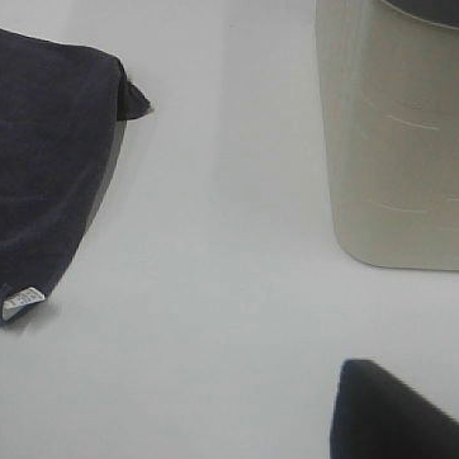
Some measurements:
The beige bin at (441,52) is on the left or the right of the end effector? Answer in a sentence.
Measured against the claw, the beige bin at (441,52) lies right.
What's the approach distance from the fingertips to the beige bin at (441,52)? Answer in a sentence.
Counting only the direction the gripper points, the beige bin at (441,52) is ahead of the jaw tips by 20.2 cm.
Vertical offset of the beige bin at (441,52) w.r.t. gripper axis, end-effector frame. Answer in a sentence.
The up/down move of the end effector in its own frame that lines it up with the beige bin at (441,52) is 4.8 cm up.
